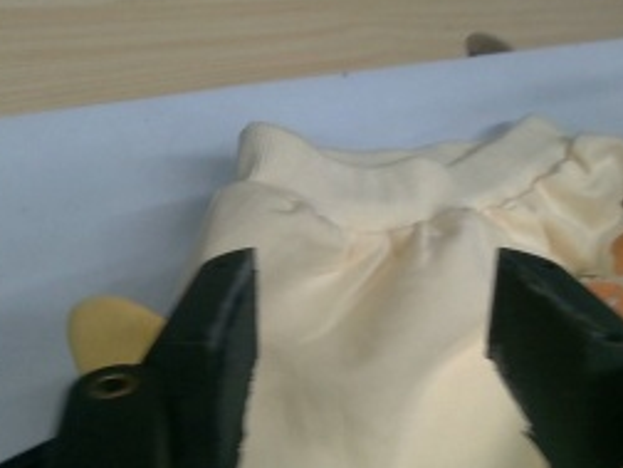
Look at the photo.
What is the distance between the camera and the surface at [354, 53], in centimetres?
I'd estimate 31.2 centimetres.
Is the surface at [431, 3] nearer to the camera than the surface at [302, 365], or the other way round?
The surface at [302, 365].
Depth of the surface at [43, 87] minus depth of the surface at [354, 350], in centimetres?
The surface at [43, 87] is 6.7 centimetres farther back.
